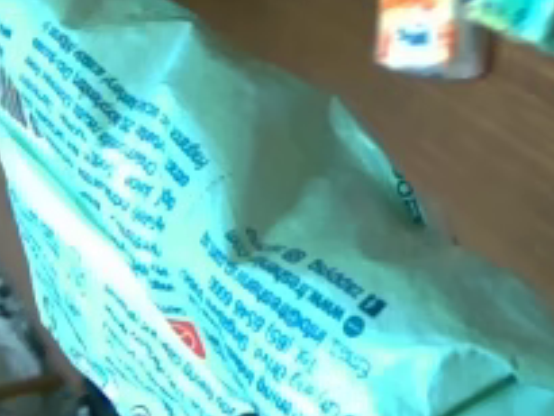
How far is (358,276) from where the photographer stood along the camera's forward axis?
89mm

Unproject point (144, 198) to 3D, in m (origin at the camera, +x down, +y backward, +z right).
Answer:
(-0.001, -0.104, -0.015)

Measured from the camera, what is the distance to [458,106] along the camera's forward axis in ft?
1.258

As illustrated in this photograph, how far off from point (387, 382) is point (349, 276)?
0.044 feet

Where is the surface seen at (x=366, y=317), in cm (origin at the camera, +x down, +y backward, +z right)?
(1.0, -8.4, 0.9)

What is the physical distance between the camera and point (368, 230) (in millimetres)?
98

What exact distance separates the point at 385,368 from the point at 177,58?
49mm

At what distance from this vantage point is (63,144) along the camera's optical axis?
11.4 cm

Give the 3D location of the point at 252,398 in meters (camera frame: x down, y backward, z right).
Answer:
(0.019, -0.092, -0.002)

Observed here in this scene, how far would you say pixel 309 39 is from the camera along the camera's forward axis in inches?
18.31

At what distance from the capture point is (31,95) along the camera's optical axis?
0.118m

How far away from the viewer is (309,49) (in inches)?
18.30

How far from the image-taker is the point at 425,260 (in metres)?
0.095

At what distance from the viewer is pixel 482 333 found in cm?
8.1
